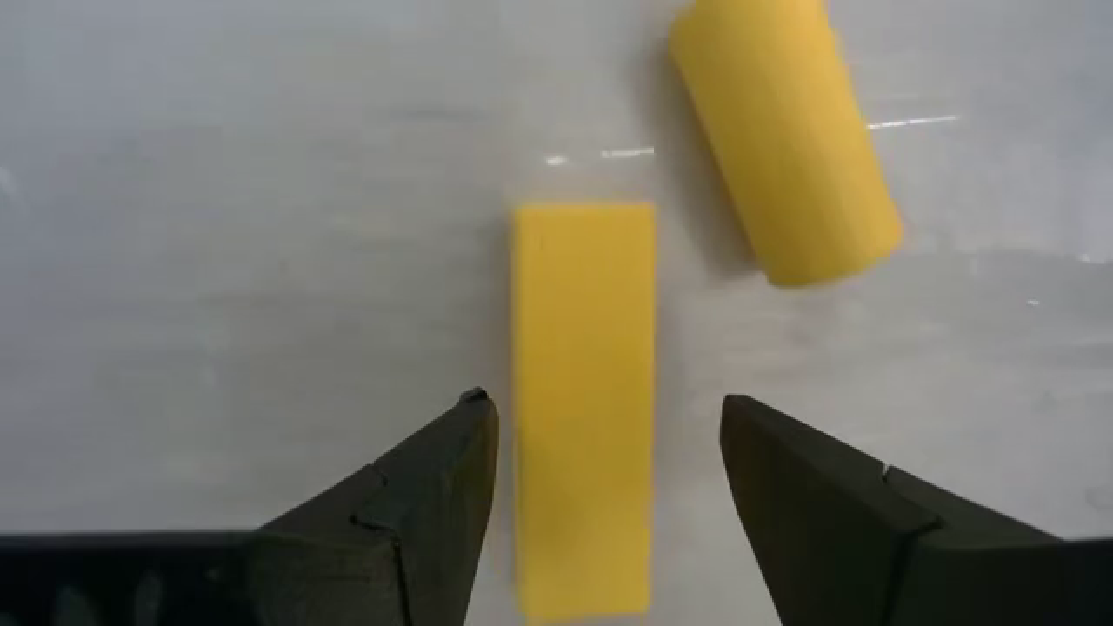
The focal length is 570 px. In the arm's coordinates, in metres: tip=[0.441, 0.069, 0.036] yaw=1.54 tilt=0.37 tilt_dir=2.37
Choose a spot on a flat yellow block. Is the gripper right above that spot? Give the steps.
Flat yellow block: at (583, 418)
Where the gripper would land: (611, 414)
Offset right in the image ~ -0.005 m
Offset up in the image ~ -0.001 m
Image right, in the arm's axes = (cos(yaw), sin(yaw)) = (cos(1.54), sin(1.54)) = (0.031, 1.000)
Image up, in the arm's axes = (-sin(yaw), cos(yaw)) = (-1.000, 0.031)
Move = offset right * image right + offset up * image up = -0.005 * (0.031, 1.000) + (-0.001) * (-1.000, 0.031) = (0.001, -0.005) m
Target = tip + move = (0.441, 0.069) + (0.001, -0.005) = (0.442, 0.064) m
Distance to move = sqrt(0.001**2 + (-0.005)**2) = 0.005 m
Lined up (within 0.02 m)? 0.005 < 0.02, so yes
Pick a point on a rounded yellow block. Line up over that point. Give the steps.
Rounded yellow block: at (786, 136)
Where the gripper would land: (611, 414)
Offset right in the image ~ 0.031 m
Offset up in the image ~ 0.053 m
Image right, in the arm's axes = (cos(yaw), sin(yaw)) = (cos(1.54), sin(1.54)) = (0.031, 1.000)
Image up, in the arm's axes = (-sin(yaw), cos(yaw)) = (-1.000, 0.031)
Move = offset right * image right + offset up * image up = 0.031 * (0.031, 1.000) + 0.053 * (-1.000, 0.031) = (-0.052, 0.033) m
Target = tip + move = (0.441, 0.069) + (-0.052, 0.033) = (0.389, 0.102) m
Distance to move = sqrt((-0.052)**2 + 0.033**2) = 0.062 m
Lined up before moving (within 0.02 m)? 0.062 >= 0.02, so no
